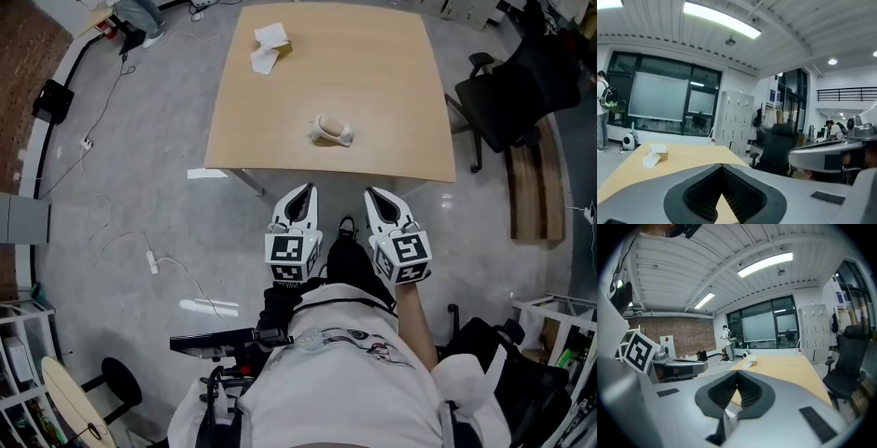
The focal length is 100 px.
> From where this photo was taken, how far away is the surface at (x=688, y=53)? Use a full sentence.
The surface at (x=688, y=53) is at a depth of 2.24 metres.
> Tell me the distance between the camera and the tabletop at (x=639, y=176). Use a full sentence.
The distance between the camera and the tabletop at (x=639, y=176) comes out to 0.34 metres.
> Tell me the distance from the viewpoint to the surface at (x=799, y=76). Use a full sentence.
Relative to the camera, the surface at (x=799, y=76) sits at a depth of 5.67 metres.
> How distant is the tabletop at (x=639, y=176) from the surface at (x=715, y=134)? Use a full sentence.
The surface at (x=715, y=134) and the tabletop at (x=639, y=176) are 2.35 metres apart.
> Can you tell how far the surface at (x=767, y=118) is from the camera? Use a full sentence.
The camera is separated from the surface at (x=767, y=118) by 3.56 metres.
